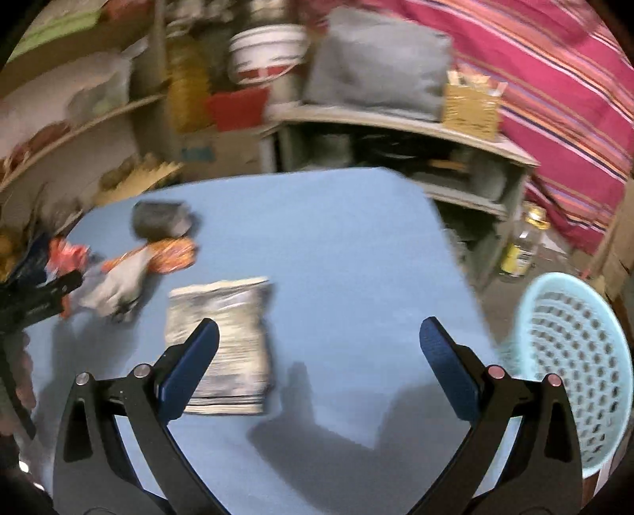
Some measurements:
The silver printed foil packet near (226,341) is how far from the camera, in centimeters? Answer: 16.2 cm
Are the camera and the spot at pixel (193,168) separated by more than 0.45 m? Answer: yes
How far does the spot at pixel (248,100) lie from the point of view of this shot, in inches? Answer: 24.1 in
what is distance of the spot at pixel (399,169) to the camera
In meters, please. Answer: 0.700 m
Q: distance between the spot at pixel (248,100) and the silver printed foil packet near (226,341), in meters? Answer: 0.700 m
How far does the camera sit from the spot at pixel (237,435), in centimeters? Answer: 12.5 cm
